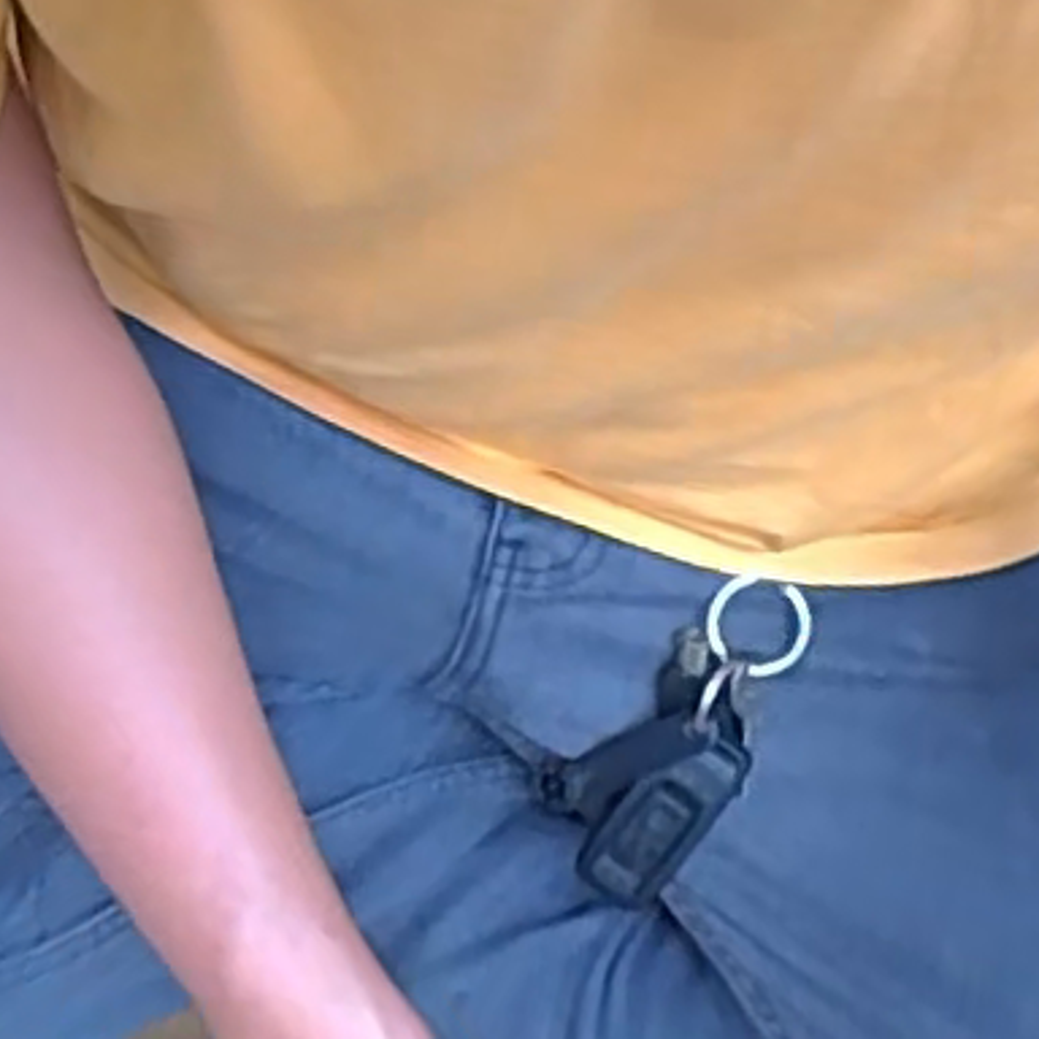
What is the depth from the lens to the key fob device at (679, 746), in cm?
51.4
